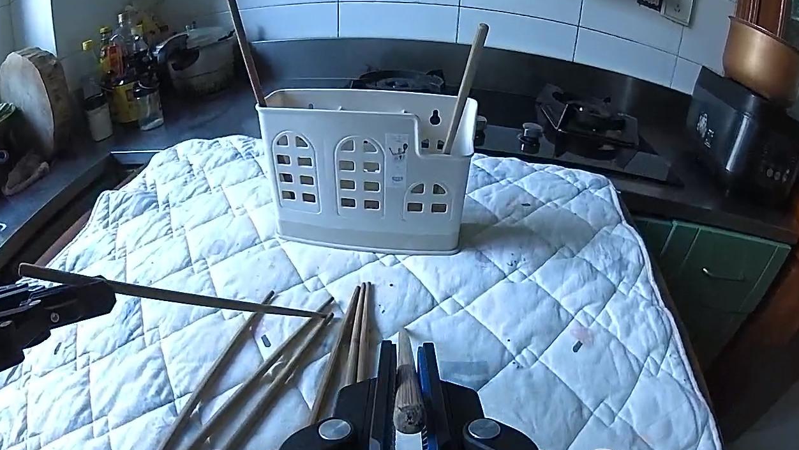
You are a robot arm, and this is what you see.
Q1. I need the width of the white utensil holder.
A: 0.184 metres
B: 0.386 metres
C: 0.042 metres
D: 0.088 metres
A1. A

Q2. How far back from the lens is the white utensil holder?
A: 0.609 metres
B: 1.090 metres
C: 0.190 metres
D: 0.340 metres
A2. D

